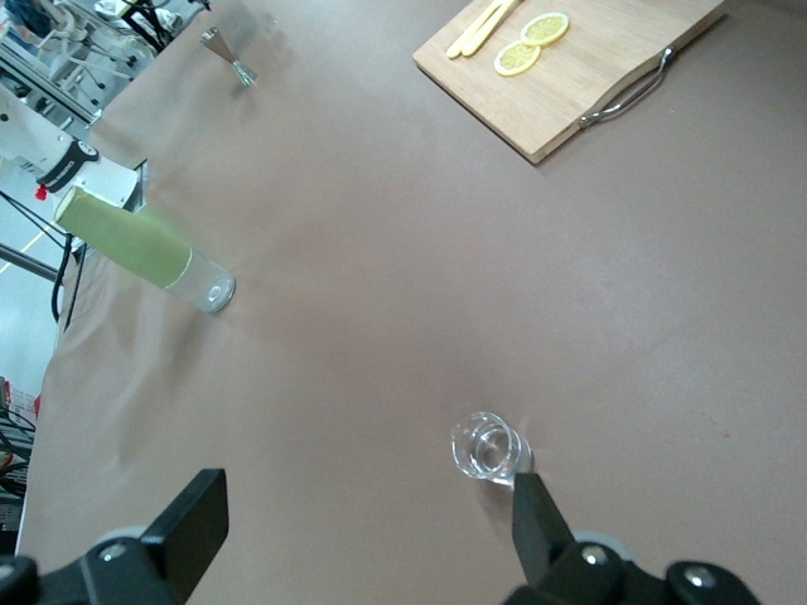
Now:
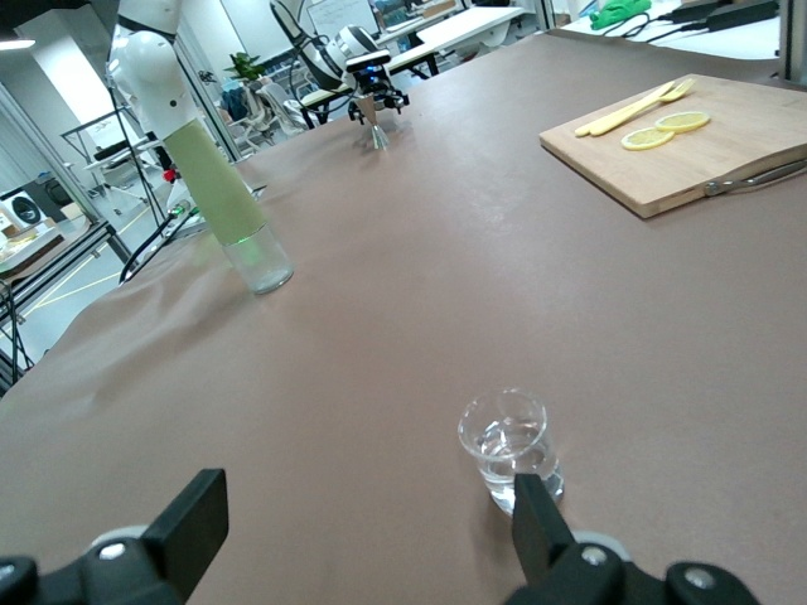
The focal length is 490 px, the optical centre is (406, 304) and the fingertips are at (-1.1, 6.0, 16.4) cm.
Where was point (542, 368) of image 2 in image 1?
[494, 350]
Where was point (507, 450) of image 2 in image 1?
[487, 438]
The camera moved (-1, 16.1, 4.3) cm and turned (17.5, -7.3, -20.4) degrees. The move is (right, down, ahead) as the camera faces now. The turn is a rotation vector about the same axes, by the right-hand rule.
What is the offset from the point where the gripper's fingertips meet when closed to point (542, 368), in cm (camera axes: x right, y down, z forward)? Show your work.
Same point in image 1: (494, 350)
Lens distortion: small
With the camera's turn undone = (494, 350) rotated by (-17.5, 7.3, 20.4) degrees = (517, 556)
Disparity in y = 556 - 368 = 188 px
Pixels from centre = 556 - 304 = 252 px
Depth = (focal length × move down - pixels from centre × move ahead) / disparity = (490 × 16.1 - 252 × 4.3) / 188 = (7889 - 1083.6) / 188 = 6805.4 / 188 = 36.2 cm
Right of the camera = (x - centre x) × depth / focal length = (542 - 406) × 36.2 / 490 = 10.0 cm
Down from the camera = (y - centre y) × depth / focal length = (368 - 304) × 36.2 / 490 = 4.7 cm
Offset = (right, down, depth) - fingertips = (10.0, 4.7, 36.2) - (-1.1, 6.0, 16.4) = (11.1, -1.3, 19.8) cm
Is that point where the fingertips would close? no
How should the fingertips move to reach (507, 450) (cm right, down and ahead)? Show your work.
Same point in image 1: (487, 438)
Lens distortion: small
With the camera's turn undone = (487, 438) rotated by (-17.5, 7.3, 20.4) degrees = (478, 660)
Disparity in y = 660 - 450 = 210 px
Pixels from centre = 660 - 304 = 356 px
Depth = (focal length × move down - pixels from centre × move ahead) / disparity = (490 × 16.1 - 356 × 4.3) / 210 = (7889 - 1530.8) / 210 = 6358.2 / 210 = 30.3 cm
Right of the camera = (x - centre x) × depth / focal length = (507 - 406) × 30.3 / 490 = 6.2 cm
Down from the camera = (y - centre y) × depth / focal length = (450 - 304) × 30.3 / 490 = 9.0 cm
Offset = (right, down, depth) - fingertips = (6.2, 9.0, 30.3) - (-1.1, 6.0, 16.4) = (7.3, 3.0, 13.9) cm
Is that point where the fingertips would close? no
